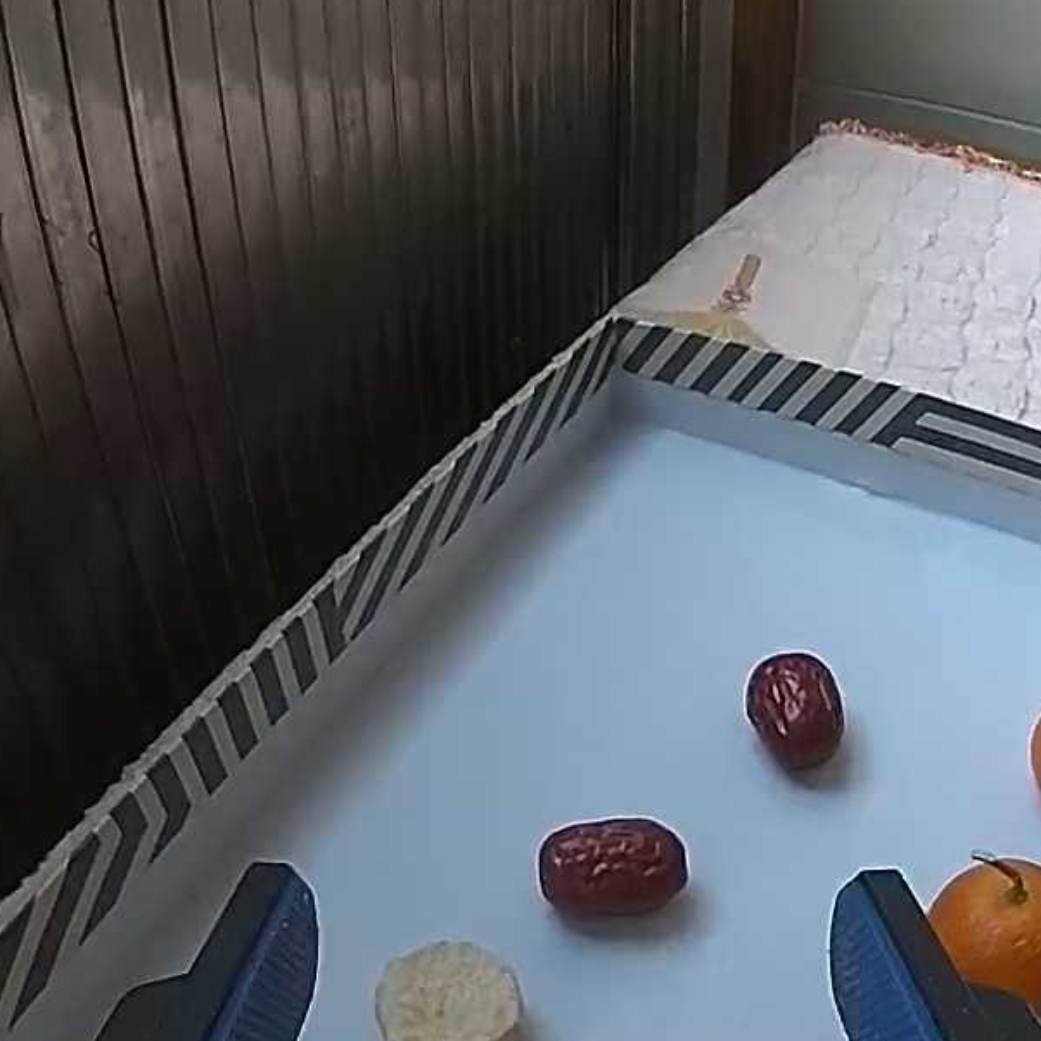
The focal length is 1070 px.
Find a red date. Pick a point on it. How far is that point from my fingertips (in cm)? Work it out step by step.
Where the fingertips would meet: pixel (567, 916), depth ≈ 13.1 cm
Red date: pixel (606, 862), depth ≈ 20.0 cm
Forward = object depth - fingertip depth = 20.0 - 13.1 = 6.9 cm
Right of the fingertips ≈ 0.7 cm
Down from the fingertips ≈ 0.8 cm
Total distance = √(forward² + right² + down²) = √(6.9² + 0.7² + 0.8²) = 7.0 cm
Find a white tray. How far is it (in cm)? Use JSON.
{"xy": [540, 651], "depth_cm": 26.3}
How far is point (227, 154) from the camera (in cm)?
34.3
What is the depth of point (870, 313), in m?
0.411
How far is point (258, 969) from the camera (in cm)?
9.7
